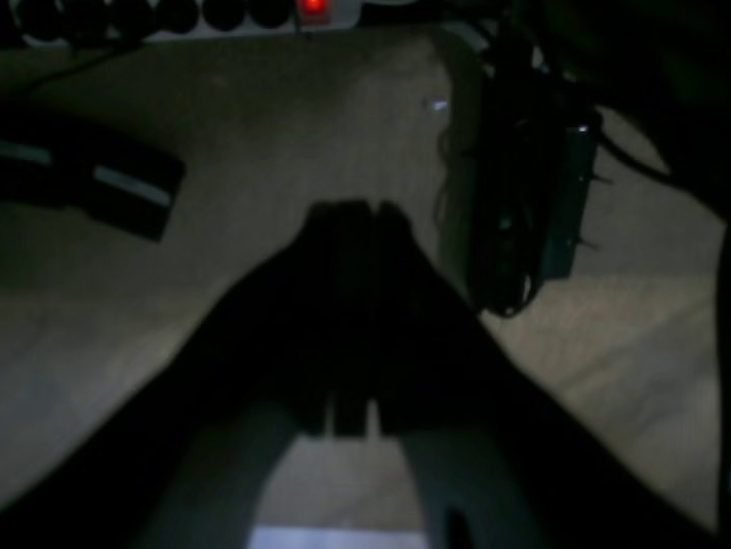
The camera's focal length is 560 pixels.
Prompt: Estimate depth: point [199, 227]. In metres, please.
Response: Maybe 0.703 metres.

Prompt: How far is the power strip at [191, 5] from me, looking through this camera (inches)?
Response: I'd estimate 18.0 inches.

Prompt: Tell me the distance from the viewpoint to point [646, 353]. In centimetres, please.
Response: Maybe 83.2 centimetres.

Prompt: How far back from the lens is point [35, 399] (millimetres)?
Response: Depth: 906 millimetres.

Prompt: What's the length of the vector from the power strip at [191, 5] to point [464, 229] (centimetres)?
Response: About 39.3 centimetres apart.

